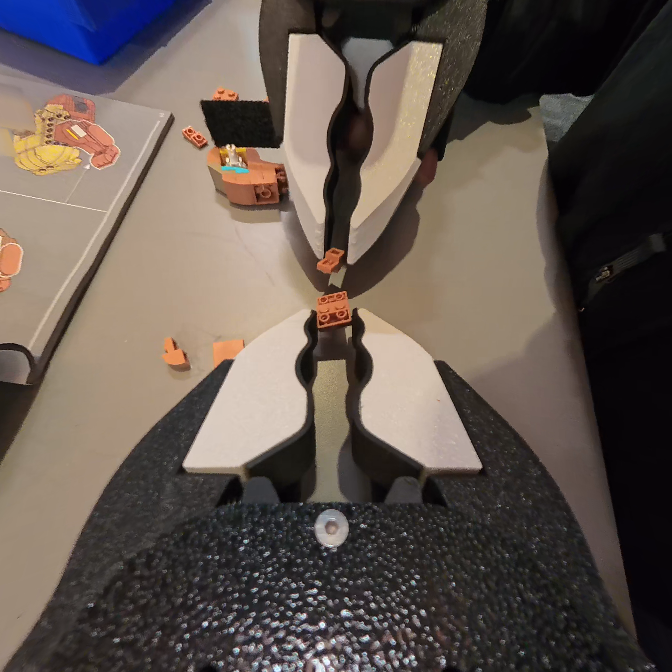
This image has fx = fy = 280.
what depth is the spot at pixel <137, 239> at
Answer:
Roughly 17 cm from the viewpoint.
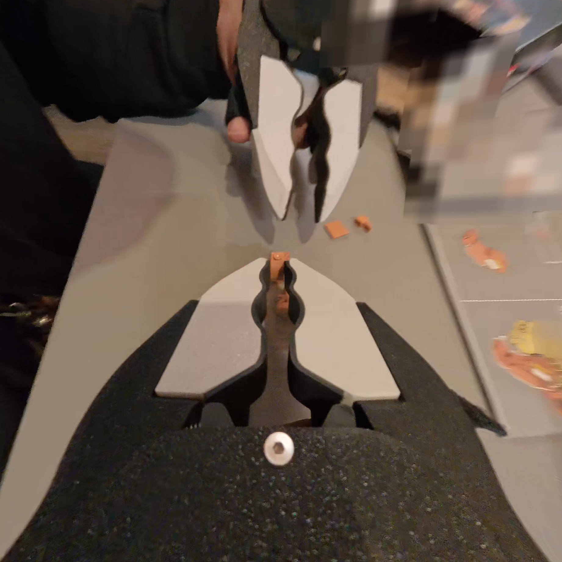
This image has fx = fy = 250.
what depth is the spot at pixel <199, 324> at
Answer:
Roughly 8 cm from the viewpoint.
